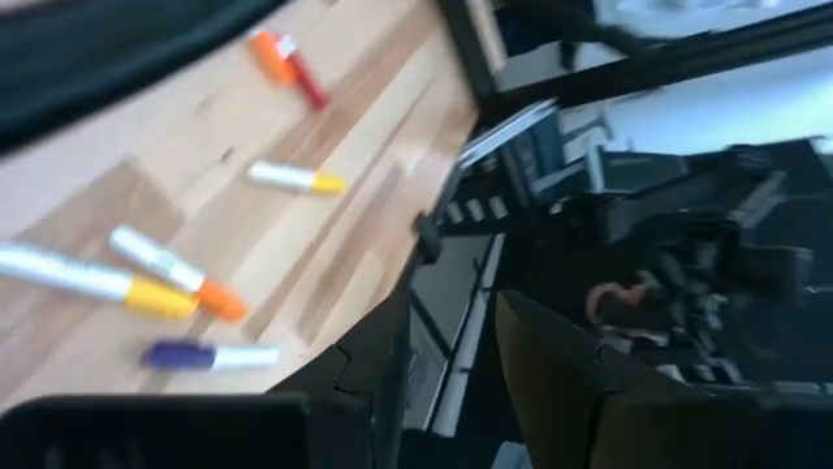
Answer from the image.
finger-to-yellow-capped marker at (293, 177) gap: 23.0 cm
